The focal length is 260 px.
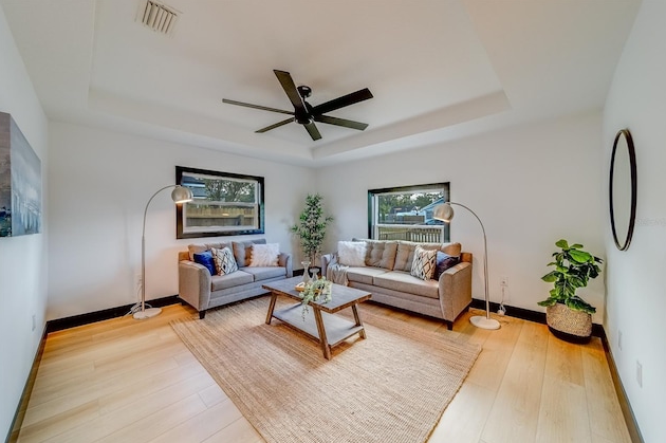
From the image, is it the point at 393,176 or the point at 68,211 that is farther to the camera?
the point at 393,176

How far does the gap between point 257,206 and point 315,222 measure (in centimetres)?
121

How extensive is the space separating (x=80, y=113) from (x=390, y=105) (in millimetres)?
3433

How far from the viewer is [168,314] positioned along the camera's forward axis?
133 inches

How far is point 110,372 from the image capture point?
2146mm

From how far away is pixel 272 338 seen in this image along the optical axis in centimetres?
268

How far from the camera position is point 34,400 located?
71.7 inches

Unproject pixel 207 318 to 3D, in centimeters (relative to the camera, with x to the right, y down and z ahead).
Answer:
(-156, 122, 320)

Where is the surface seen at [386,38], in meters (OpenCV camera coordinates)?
(0.40, -1.36, 1.90)

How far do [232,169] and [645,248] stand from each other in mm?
4747

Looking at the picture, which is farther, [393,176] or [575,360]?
[393,176]

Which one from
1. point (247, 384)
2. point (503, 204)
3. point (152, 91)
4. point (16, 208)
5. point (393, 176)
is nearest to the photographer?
point (16, 208)

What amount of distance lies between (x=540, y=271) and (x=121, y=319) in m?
5.20

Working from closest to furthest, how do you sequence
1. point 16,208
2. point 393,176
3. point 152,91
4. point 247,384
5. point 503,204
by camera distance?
point 16,208 → point 247,384 → point 152,91 → point 503,204 → point 393,176

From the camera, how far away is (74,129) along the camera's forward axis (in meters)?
3.10

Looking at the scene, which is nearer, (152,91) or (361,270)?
(152,91)

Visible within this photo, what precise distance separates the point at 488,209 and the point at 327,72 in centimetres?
272

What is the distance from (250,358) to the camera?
2.32 m

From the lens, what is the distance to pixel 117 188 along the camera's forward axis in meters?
3.39

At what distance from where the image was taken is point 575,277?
253cm

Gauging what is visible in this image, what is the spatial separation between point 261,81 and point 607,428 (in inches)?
144

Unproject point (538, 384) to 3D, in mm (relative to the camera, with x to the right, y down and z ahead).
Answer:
(1581, 1250, 1949)

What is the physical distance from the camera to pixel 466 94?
9.01 ft
